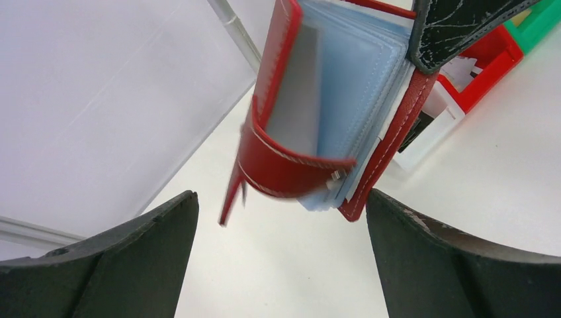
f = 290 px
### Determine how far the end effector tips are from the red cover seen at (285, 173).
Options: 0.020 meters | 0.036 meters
0.036 meters

